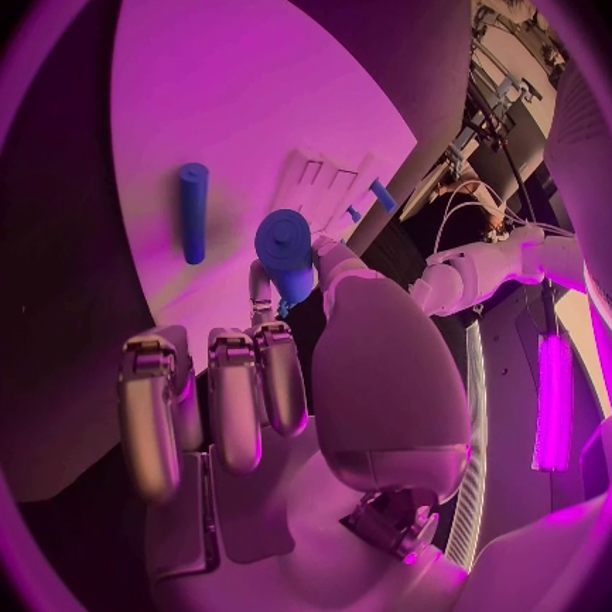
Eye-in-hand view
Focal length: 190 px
Measured in 3D, the distance from the blue cylinder at (194, 211) to the spot at pixel (229, 134) is 1.4 in.
Measured from the camera, the spot at pixel (249, 228) sits behind the spot at pixel (313, 112) by 1.8 in.
From where the picture was taken, the blue cylinder at (194, 211) is about 3.1 in away.
Measured in 3D, the distance from the spot at pixel (307, 103) to the spot at pixel (144, 308) is 6.3 in.
Looking through the camera, the spot at pixel (229, 134) is about 3.0 in away.
The camera sees the spot at pixel (355, 204) at a depth of 10.0 in.
From where the picture was taken, the spot at pixel (144, 308) is about 4.5 in away.
